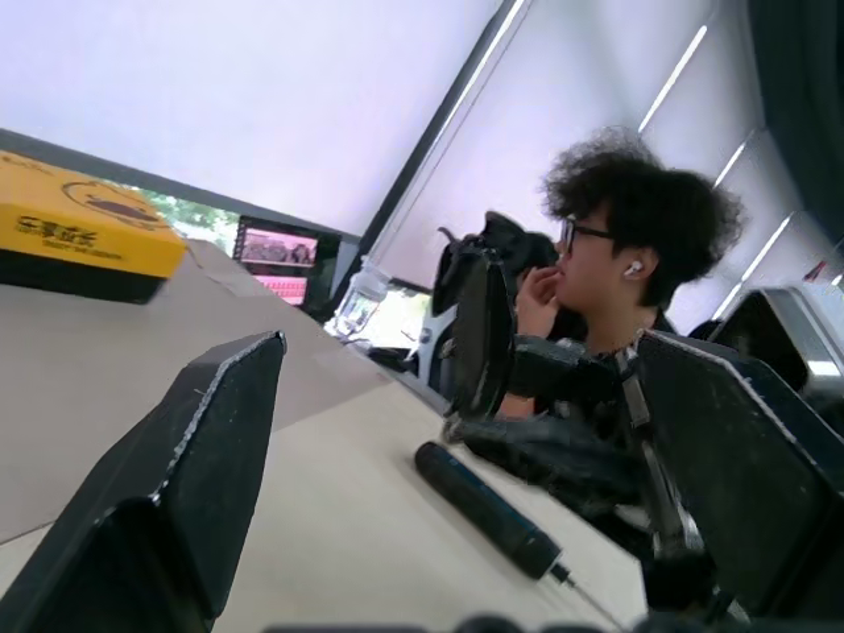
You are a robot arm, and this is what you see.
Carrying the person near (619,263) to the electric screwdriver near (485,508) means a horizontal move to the left in the frame.
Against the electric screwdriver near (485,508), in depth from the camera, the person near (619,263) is farther.
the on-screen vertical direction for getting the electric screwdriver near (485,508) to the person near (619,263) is up
